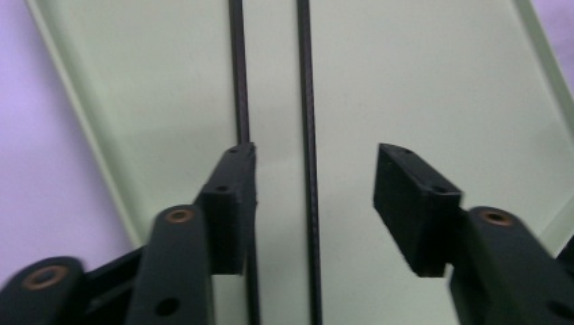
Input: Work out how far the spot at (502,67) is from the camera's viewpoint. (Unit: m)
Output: About 0.26 metres.
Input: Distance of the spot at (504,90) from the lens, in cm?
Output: About 25 centimetres.
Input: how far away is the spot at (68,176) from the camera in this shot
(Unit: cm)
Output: About 11 centimetres.
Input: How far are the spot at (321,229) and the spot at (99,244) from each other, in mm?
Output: About 95 millimetres.
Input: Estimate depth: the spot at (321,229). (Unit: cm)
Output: About 15 centimetres.
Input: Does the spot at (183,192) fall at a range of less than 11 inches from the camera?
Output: Yes.
